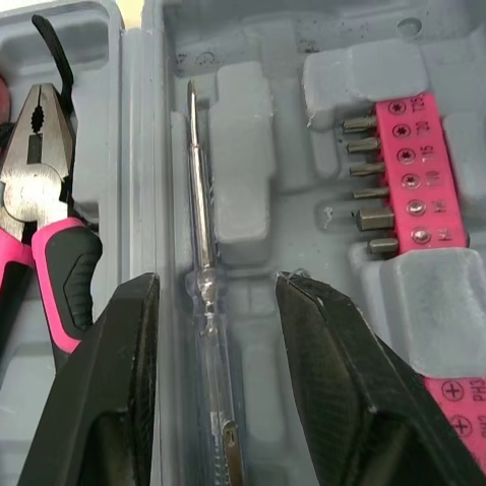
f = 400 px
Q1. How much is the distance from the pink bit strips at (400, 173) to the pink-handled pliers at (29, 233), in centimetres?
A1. About 11.4 cm apart.

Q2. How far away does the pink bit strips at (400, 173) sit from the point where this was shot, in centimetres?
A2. It's 10.7 cm away.

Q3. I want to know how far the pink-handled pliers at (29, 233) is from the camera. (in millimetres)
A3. Its depth is about 134 mm.

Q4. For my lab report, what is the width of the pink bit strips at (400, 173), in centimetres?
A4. 1.6 cm or so.

